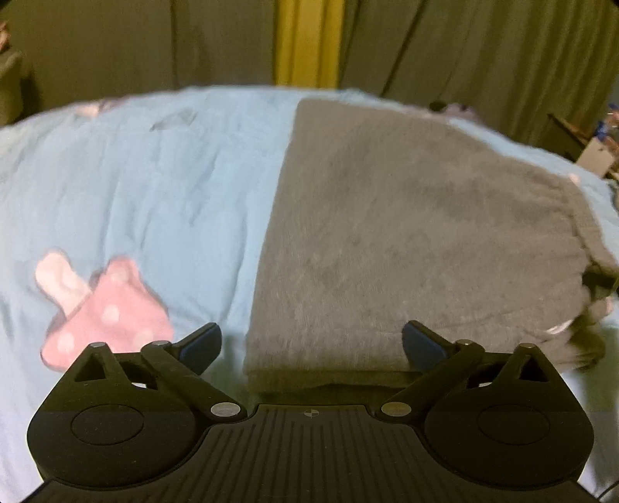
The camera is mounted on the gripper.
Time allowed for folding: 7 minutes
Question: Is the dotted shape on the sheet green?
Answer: No, it's pink.

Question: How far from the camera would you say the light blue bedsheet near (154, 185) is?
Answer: 23 cm.

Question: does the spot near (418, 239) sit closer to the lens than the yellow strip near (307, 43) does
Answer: Yes.

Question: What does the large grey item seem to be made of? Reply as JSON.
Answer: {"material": "fabric"}

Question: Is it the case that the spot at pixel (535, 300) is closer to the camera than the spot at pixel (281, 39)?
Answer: Yes.

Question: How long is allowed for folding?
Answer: 7 minutes

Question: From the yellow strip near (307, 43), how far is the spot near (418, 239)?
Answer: 95 cm.

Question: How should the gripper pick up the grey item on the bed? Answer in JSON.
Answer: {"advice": "Pinch a loose edge or fold, avoid catching the sheet beneath, and lift slowly"}

